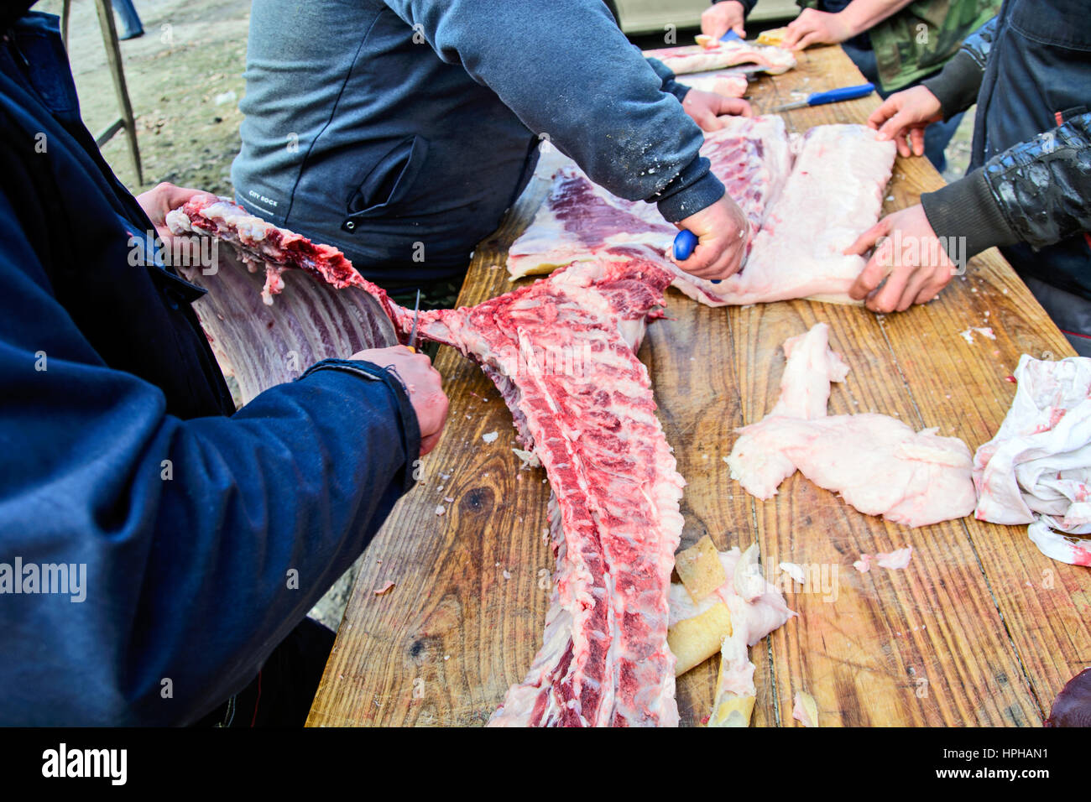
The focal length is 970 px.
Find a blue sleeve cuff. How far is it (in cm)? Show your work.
Location: (399, 398)
Opposite edges: (347, 359), (419, 453)
Size in the image = √((419 − 347)² + (453 − 359)²) = 118 px
True size ≈ 11.4 cm
Distance = focal length × true size / size in the image = 970 × 11.4 / 118 = 93.7 cm
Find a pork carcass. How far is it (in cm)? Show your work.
Location: (578, 456)
Opposite edges: (216, 199), (675, 722)
Size in the image = √((675 − 216)² + (722 − 199)²) = 696 px
True size ≈ 82.9 cm
Distance = focal length × true size / size in the image = 970 × 82.9 / 696 = 115.5 cm
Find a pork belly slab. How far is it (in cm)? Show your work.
Location: (763, 191)
Opposite edges: (514, 243), (880, 195)
Size in the image = √((880 − 514)² + (243 − 195)²) = 369 px
True size ≈ 59.7 cm
Distance = focal length × true size / size in the image = 970 × 59.7 / 369 = 156.9 cm
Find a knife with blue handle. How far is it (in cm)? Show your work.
Location: (829, 97)
Opposite edges: (771, 109), (874, 87)
Size in the image = √((874 − 771)² + (109 − 87)²) = 105 px
True size ≈ 20.2 cm
Distance = focal length × true size / size in the image = 970 × 20.2 / 105 = 186.6 cm
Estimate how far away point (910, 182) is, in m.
1.657
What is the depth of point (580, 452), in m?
1.152
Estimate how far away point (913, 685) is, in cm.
98.6
